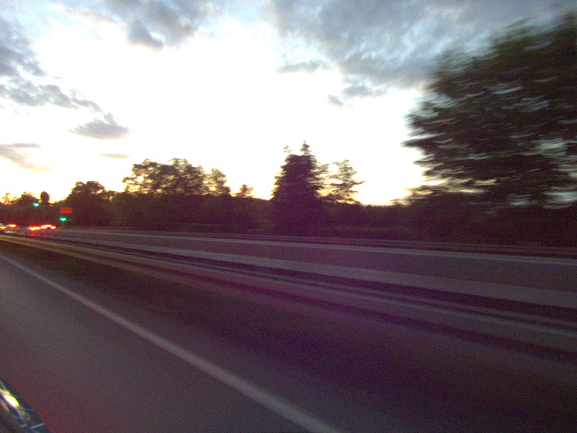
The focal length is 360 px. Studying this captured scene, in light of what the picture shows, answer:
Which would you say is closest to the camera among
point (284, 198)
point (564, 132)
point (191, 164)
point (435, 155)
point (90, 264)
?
point (90, 264)

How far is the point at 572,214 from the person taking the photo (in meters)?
17.1

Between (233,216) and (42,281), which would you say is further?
(233,216)

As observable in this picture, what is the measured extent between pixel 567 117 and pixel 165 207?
4908 centimetres

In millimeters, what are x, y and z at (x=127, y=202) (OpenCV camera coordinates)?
(-27008, -2209, 60667)

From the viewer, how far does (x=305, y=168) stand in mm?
39033

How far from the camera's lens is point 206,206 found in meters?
52.5

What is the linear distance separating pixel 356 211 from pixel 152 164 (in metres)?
36.9

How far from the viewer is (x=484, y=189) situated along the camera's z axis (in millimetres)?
20796

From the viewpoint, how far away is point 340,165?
161 ft

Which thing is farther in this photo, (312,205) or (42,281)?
(312,205)

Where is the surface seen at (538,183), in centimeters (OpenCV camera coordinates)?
(1182, -154, 1685)

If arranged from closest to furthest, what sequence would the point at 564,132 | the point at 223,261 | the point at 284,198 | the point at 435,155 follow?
the point at 223,261 → the point at 564,132 → the point at 435,155 → the point at 284,198

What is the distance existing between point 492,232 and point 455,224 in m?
2.10

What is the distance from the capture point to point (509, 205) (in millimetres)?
18565

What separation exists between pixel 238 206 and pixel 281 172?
19.1 metres

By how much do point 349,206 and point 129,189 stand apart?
3769 centimetres

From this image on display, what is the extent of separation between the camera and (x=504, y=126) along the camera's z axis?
1715 centimetres

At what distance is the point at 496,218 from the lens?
19.2 metres

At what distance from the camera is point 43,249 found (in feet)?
51.7

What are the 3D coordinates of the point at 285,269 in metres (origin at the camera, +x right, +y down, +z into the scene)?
(-0.09, 1.72, 12.05)

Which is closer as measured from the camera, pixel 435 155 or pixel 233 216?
pixel 435 155

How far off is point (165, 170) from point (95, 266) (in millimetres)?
47438
